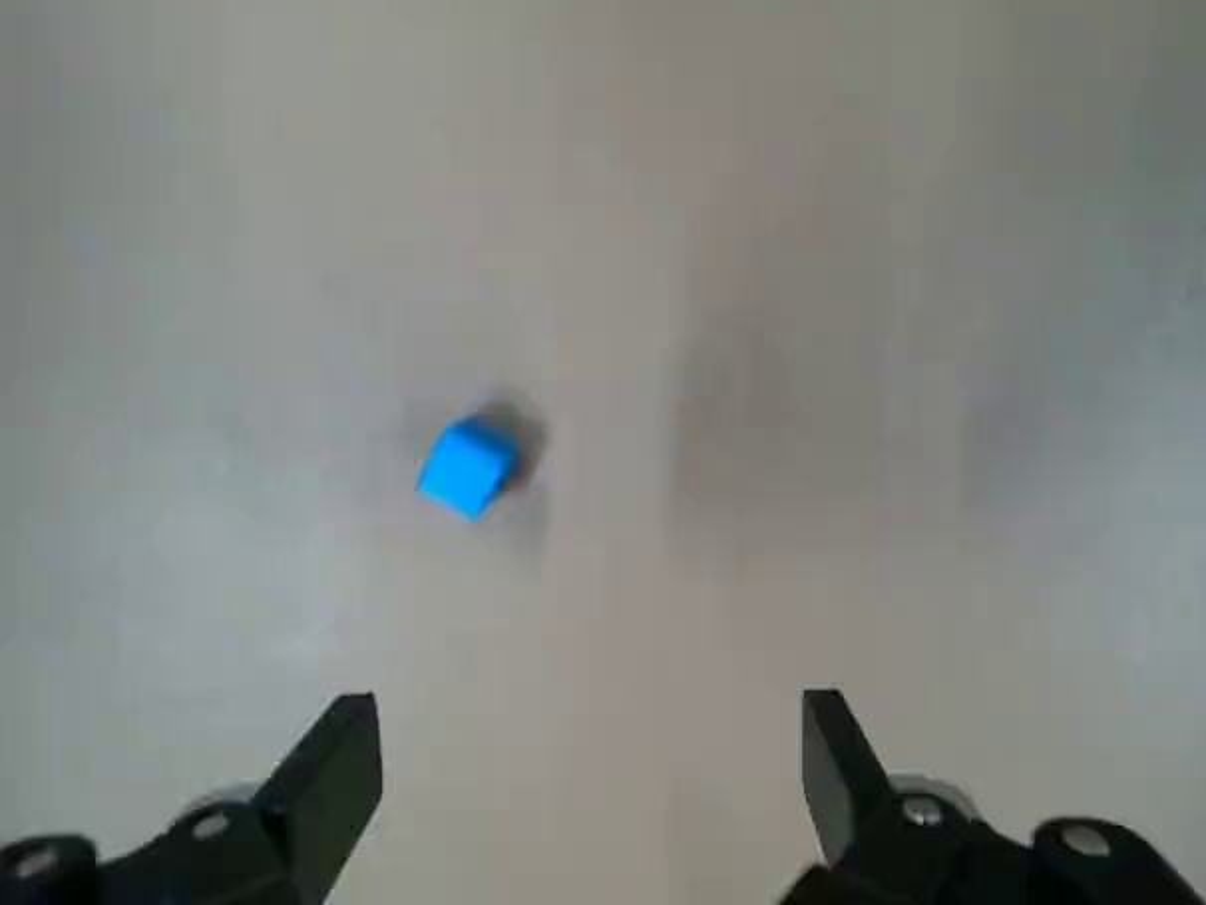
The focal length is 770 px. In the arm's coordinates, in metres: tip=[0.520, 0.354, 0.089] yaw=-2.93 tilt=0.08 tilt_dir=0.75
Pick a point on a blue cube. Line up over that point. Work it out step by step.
Blue cube: pixel (470, 466)
Going straight down, the gripper lands at: (631, 564)
Offset right in the picture: about -0.044 m
Offset up in the picture: about 0.034 m
Picture right, in the arm's axes = (cos(yaw), sin(yaw)) = (cos(-2.93), sin(-2.93)) = (-0.978, -0.210)
Picture up, in the arm's axes = (-sin(yaw), cos(yaw)) = (0.210, -0.978)
Move = offset right * picture right + offset up * picture up = -0.044 * (-0.978, -0.210) + 0.034 * (0.210, -0.978) = (0.050, -0.024) m
New position = tip + move = (0.520, 0.354) + (0.050, -0.024) = (0.570, 0.330) m
Length of the move = sqrt(0.050^2 + (-0.024)^2) = 0.055 m
Lined up before moving (within 0.02 m)? 0.055 >= 0.02, so no
